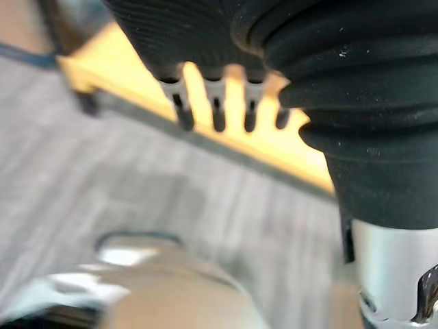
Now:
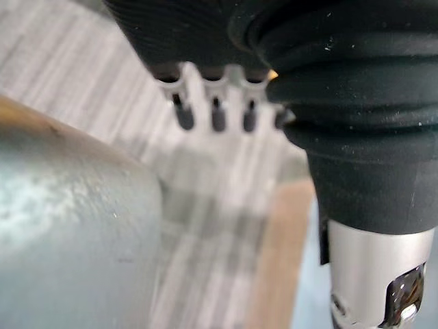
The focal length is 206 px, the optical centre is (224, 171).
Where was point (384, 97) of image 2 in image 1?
on the gripper
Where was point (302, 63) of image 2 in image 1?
on the gripper
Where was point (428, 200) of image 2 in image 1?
out of view
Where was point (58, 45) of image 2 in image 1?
[127, 171]
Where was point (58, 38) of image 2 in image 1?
[127, 163]
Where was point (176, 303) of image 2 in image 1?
out of view
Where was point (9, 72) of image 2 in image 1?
[82, 205]
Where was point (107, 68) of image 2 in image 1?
[170, 187]
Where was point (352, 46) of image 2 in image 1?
on the gripper
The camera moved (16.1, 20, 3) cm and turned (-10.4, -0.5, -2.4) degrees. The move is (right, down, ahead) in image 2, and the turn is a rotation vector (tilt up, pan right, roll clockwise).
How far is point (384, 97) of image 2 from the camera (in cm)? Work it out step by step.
Match in image 1: it moves with the camera, so can't triangulate
Depth by eye ≈ 5.0 cm
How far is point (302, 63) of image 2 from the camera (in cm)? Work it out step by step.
Match in image 1: it moves with the camera, so can't triangulate
Depth by eye ≈ 6.1 cm
